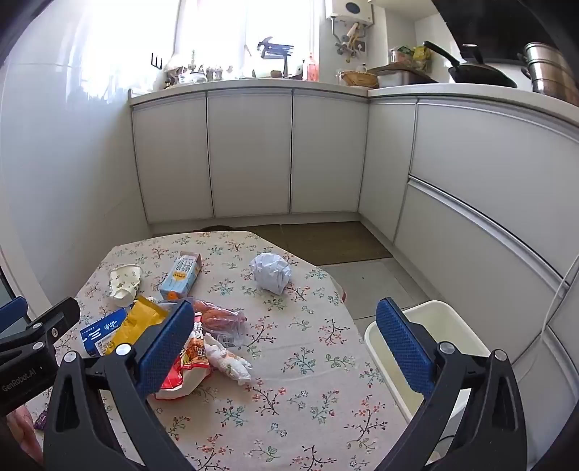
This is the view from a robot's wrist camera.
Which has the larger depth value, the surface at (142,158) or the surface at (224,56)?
The surface at (224,56).
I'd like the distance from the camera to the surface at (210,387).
24 centimetres.
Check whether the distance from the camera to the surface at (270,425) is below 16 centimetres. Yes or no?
No.
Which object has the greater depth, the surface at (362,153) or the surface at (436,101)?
The surface at (362,153).
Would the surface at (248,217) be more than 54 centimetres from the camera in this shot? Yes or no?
Yes.
